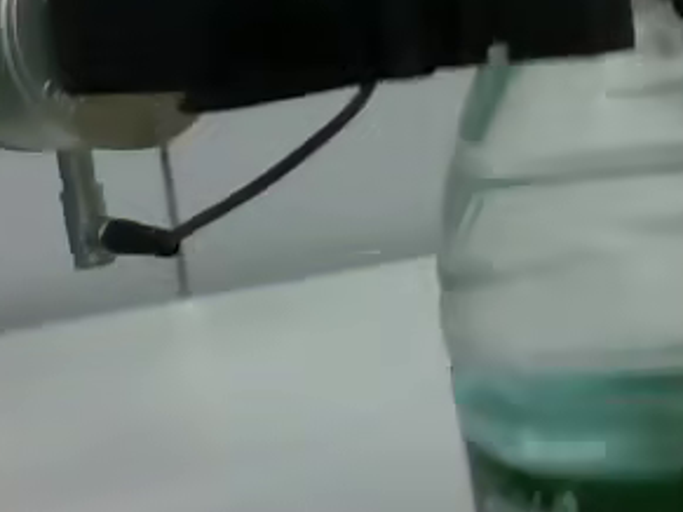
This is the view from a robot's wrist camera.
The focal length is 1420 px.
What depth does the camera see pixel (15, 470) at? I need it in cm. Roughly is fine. Roughly 58 cm from the viewpoint.
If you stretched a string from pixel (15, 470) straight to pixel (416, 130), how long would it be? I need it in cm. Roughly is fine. 29 cm or so.
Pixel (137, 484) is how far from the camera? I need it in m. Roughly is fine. Maybe 0.56 m.
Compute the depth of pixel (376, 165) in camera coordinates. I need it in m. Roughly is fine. Roughly 0.75 m from the viewpoint.
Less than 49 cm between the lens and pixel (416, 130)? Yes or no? No
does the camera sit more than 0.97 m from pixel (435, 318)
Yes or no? No
